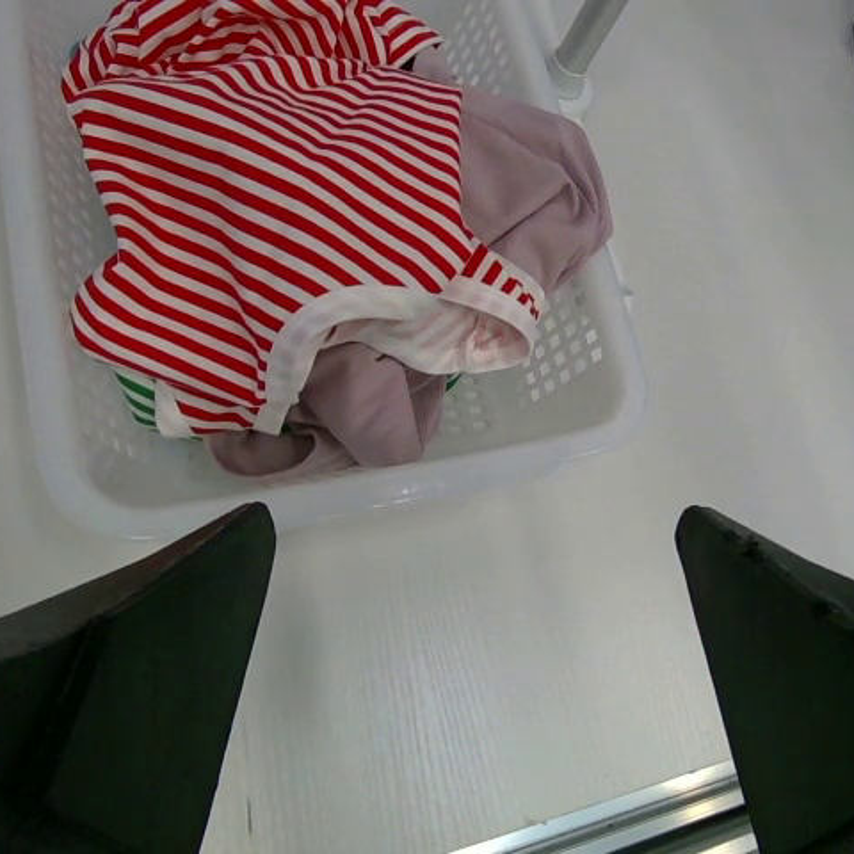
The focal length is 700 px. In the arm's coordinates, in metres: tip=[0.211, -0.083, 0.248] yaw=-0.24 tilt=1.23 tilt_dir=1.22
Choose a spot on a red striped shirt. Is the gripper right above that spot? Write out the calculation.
Red striped shirt: at (257, 178)
Going straight down, the gripper lands at: (346, 615)
Error right in the image ~ -0.065 m
Error up in the image ~ 0.151 m
Image right, in the arm's axes = (cos(yaw), sin(yaw)) = (cos(-0.24), sin(-0.24)) = (0.971, -0.238)
Image up, in the arm's axes = (-sin(yaw), cos(yaw)) = (0.238, 0.971)
Move = error right * image right + error up * image up = -0.065 * (0.971, -0.238) + 0.151 * (0.238, 0.971) = (-0.027, 0.162) m
Target = tip + move = (0.211, -0.083) + (-0.027, 0.162) = (0.184, 0.079) m
Length of the move = sqrt((-0.027)**2 + 0.162**2) = 0.164 m
Lined up (within 0.02 m)? 0.164 >= 0.02, so no
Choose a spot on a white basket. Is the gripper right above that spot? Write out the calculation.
White basket: at (586, 418)
Going straight down, the gripper lands at: (346, 615)
Error right in the image ~ 0.101 m
Error up in the image ~ 0.093 m
Image right, in the arm's axes = (cos(yaw), sin(yaw)) = (cos(-0.24), sin(-0.24)) = (0.971, -0.238)
Image up, in the arm's axes = (-sin(yaw), cos(yaw)) = (0.238, 0.971)
Move = error right * image right + error up * image up = 0.101 * (0.971, -0.238) + 0.093 * (0.238, 0.971) = (0.120, 0.066) m
Target = tip + move = (0.211, -0.083) + (0.120, 0.066) = (0.331, -0.017) m
Length of the move = sqrt(0.120**2 + 0.066**2) = 0.137 m
Lined up (within 0.02 m)? 0.137 >= 0.02, so no
